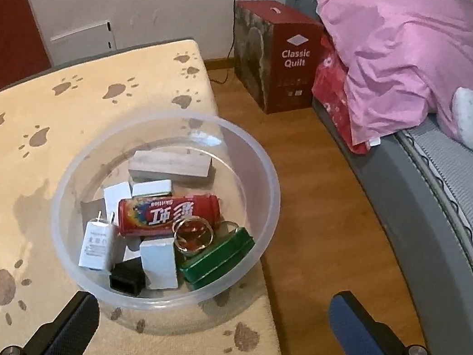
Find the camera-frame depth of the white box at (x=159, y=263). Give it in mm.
234 millimeters
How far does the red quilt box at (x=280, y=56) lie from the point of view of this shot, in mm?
1167 millimeters
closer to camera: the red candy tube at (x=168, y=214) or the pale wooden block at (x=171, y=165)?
the red candy tube
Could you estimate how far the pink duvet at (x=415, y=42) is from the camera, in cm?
66.0 centimeters
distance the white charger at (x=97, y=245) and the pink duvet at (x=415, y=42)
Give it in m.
1.106 meters
